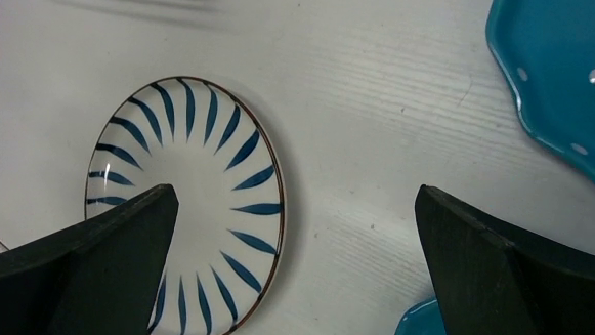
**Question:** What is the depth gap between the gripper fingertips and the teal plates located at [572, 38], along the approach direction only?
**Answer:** ~8.6 cm

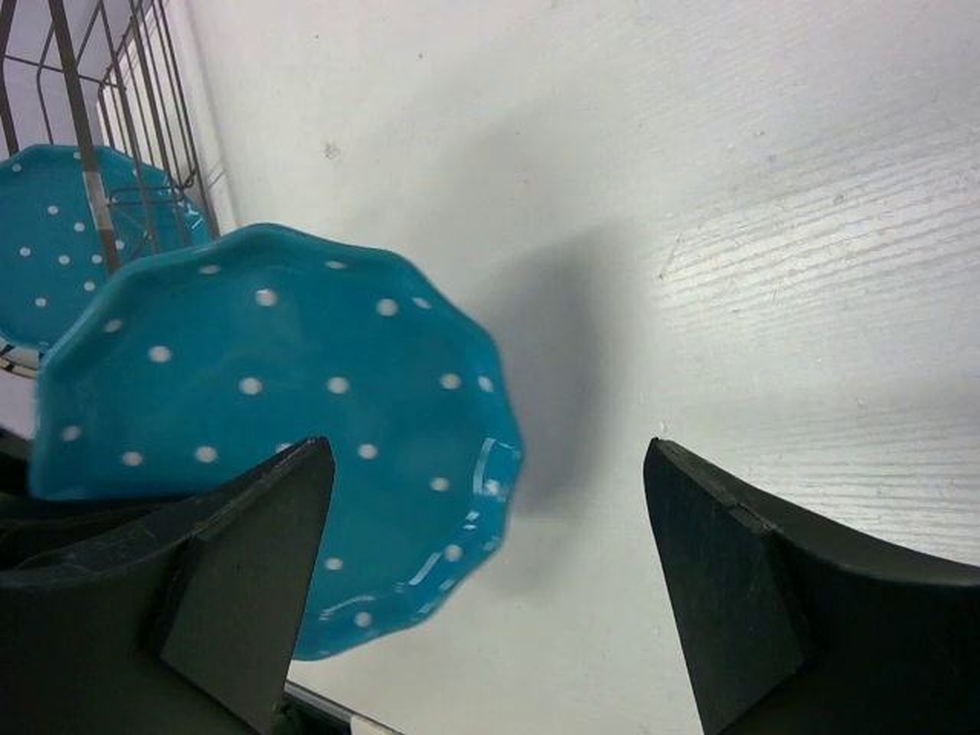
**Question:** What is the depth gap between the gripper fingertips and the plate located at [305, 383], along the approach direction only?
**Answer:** ~7.7 cm

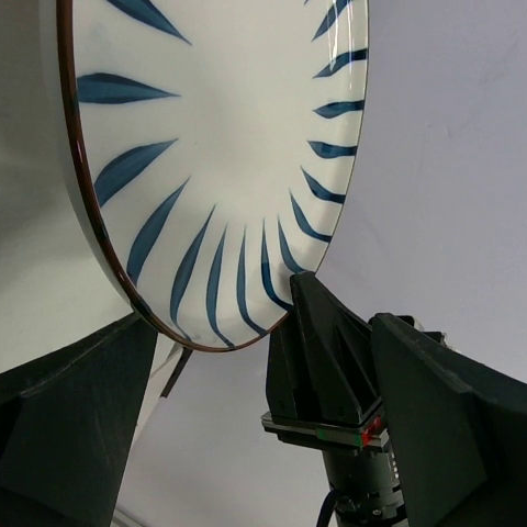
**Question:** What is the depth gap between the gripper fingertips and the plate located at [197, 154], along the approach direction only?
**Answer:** ~4.1 cm

